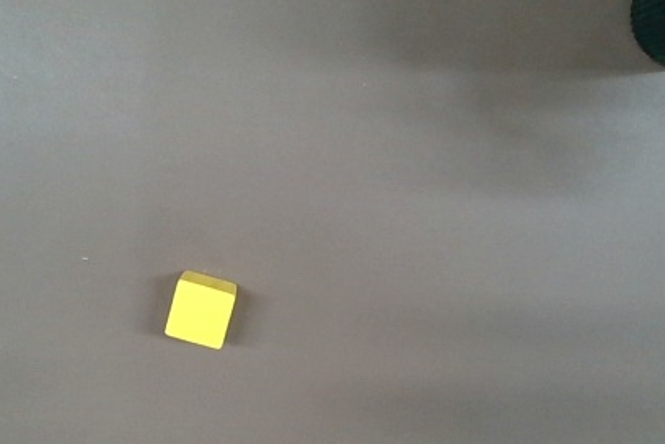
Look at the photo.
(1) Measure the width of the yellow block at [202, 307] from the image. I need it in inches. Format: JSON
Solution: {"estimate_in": 1.9}
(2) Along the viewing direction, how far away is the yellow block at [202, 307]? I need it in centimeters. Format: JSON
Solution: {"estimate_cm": 52.5}
